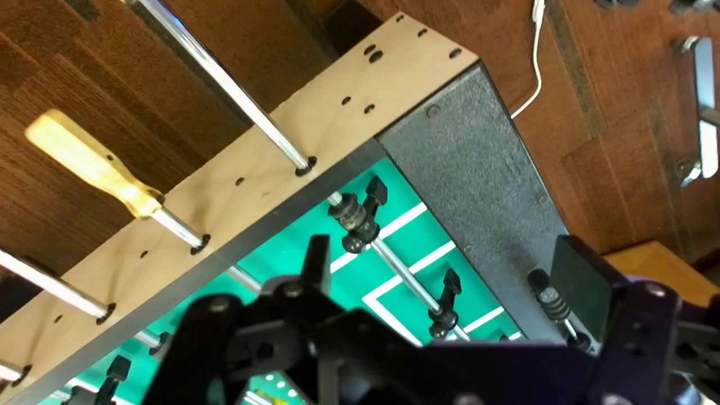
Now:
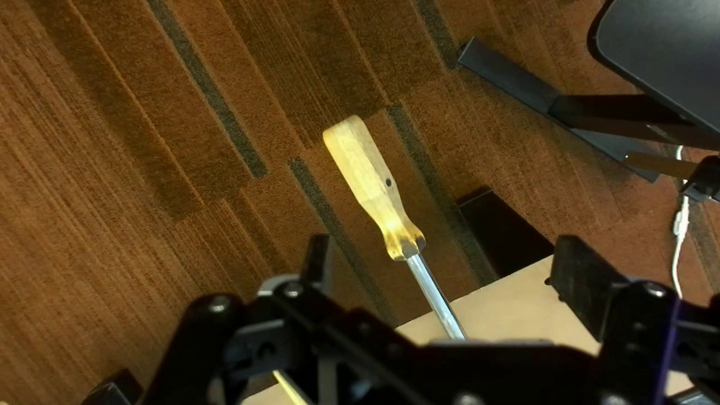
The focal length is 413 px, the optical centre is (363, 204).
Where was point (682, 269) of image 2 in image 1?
[542, 56]
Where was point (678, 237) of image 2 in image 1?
[536, 24]
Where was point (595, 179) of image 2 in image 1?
out of view
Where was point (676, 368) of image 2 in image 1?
on the gripper
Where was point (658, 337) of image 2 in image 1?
on the gripper
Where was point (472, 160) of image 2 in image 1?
out of view
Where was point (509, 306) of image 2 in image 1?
[333, 82]
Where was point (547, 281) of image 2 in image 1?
[366, 52]
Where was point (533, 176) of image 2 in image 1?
out of view
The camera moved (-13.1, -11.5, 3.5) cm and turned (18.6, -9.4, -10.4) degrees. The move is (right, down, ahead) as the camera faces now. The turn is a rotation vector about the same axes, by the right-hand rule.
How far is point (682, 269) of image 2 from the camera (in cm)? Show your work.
Match in image 1: (542, 56)
Lens distortion: small
With the camera's turn undone = (542, 56) rotated by (-18.6, 9.4, 10.4) degrees = (631, 231)
Parallax in x = 631 - 682 = -51 px
Pixels from centre = 631 - 363 = 268 px
Depth = (focal length * move right - pixels from centre * move ahead) / parallax = (413 * (-13.1) - 268 * 3.5) / (-51) = (-5410.3 - 938) / (-51) = -6348.3 / (-51) = 124.5 cm
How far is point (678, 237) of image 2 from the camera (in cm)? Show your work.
Match in image 1: (536, 24)
Lens distortion: small
With the camera's turn undone = (536, 24) rotated by (-18.6, 9.4, 10.4) degrees = (625, 199)
Parallax in x = 625 - 678 = -53 px
Pixels from centre = 625 - 363 = 262 px
Depth = (focal length * move right - pixels from centre * move ahead) / parallax = (413 * (-13.1) - 262 * 3.5) / (-53) = (-5410.3 - 917) / (-53) = -6327.3 / (-53) = 119.4 cm
